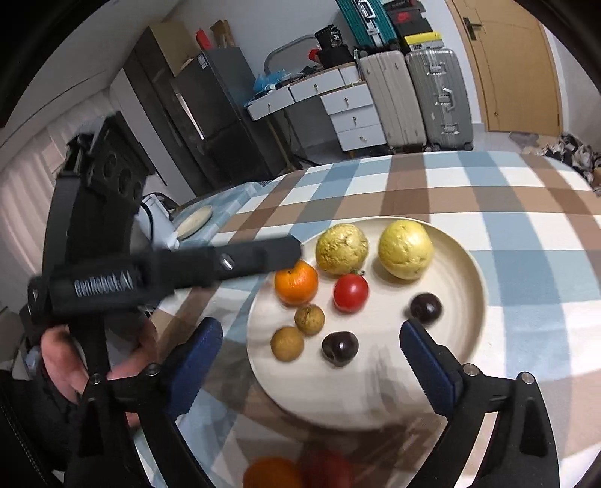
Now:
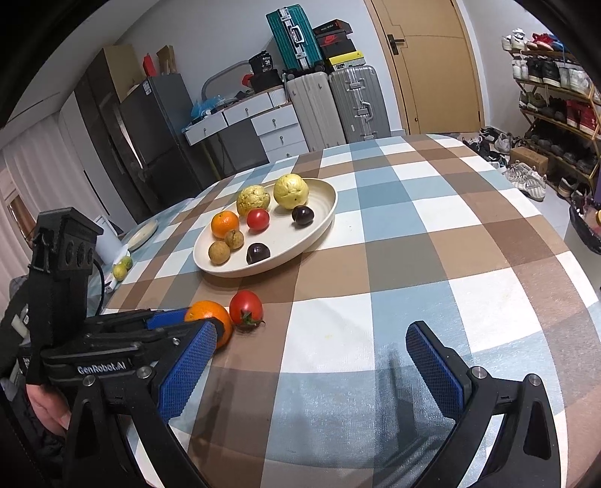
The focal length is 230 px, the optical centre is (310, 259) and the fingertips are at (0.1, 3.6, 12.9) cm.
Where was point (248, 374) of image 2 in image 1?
out of view
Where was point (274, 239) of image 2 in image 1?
[374, 329]
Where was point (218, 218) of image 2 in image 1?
[287, 276]
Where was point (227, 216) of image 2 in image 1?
[300, 273]
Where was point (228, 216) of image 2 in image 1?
[302, 272]
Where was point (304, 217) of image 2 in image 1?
[430, 316]
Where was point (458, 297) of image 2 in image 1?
out of view
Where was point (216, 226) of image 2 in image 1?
[282, 289]
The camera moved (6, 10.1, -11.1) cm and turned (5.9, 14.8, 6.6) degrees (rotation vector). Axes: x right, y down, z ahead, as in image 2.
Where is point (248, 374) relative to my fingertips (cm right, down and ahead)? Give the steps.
In image 1: out of view, so can't triangulate
Depth ≈ 15.6 cm
Right of the camera ≈ -4.8 cm
Down from the camera ≈ 8.9 cm
Offset = (right, down, depth) − fingertips = (-4.8, 8.9, 15.6) − (0.1, 3.6, 12.9) = (-4.9, 5.3, 2.7) cm
Between the fingers? no
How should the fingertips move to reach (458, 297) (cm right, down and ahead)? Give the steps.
In image 1: out of view, so can't triangulate
Depth ≈ 15.0 cm
Right of the camera ≈ 11.5 cm
Down from the camera ≈ 3.0 cm
Offset = (right, down, depth) − fingertips = (11.5, 3.0, 15.0) − (0.1, 3.6, 12.9) = (11.4, -0.6, 2.1) cm
Between the fingers? no
